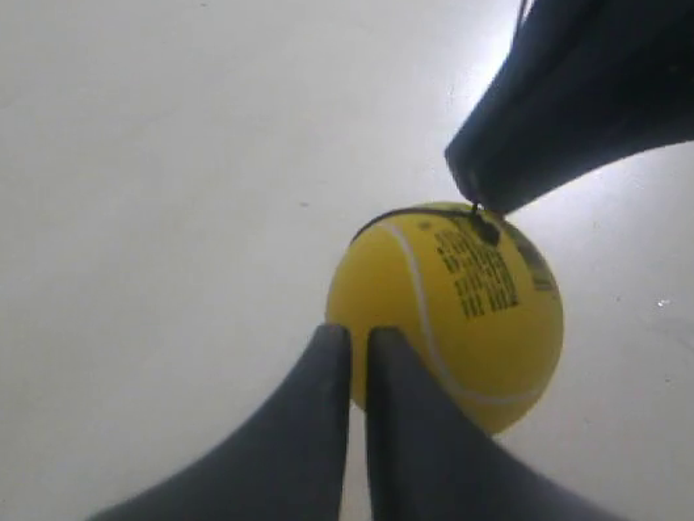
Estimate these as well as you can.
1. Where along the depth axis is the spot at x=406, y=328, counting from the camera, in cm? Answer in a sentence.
From the viewpoint of this photo, the spot at x=406, y=328 is 12.8 cm away.
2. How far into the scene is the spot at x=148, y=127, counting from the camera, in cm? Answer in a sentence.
Measured from the camera, the spot at x=148, y=127 is 37.7 cm away.
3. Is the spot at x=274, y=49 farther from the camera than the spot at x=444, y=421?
Yes.
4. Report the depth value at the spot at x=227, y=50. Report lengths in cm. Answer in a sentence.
The distance from the camera to the spot at x=227, y=50 is 46.5 cm.
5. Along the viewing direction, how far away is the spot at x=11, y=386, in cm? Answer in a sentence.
The spot at x=11, y=386 appears at a camera distance of 24.1 cm.
